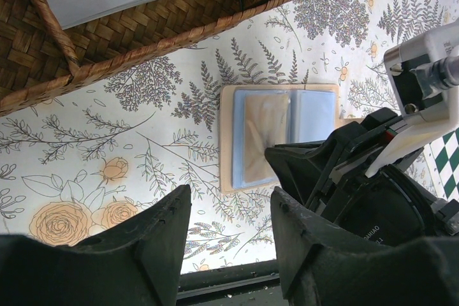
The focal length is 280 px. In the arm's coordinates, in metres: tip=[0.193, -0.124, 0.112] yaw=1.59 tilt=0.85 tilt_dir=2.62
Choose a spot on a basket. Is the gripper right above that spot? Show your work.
Basket: pixel (30, 62)
Where the gripper would land: (170, 159)
Offset right in the image ≈ -0.092 m
Offset up in the image ≈ 0.074 m
Image right, in the arm's axes = (cos(yaw), sin(yaw)) = (cos(1.59), sin(1.59)) = (-0.019, 1.000)
Image up, in the arm's axes = (-sin(yaw), cos(yaw)) = (-1.000, -0.019)
Move = offset right · image right + offset up · image up = -0.092 · (-0.019, 1.000) + 0.074 · (-1.000, -0.019) = (-0.072, -0.093) m
Target = tip + move = (0.193, -0.124) + (-0.072, -0.093) = (0.121, -0.217) m
Length of the move = √((-0.072)² + (-0.093)²) = 0.118 m
Lined up (within 0.02 m)? 0.118 ≥ 0.02, so no
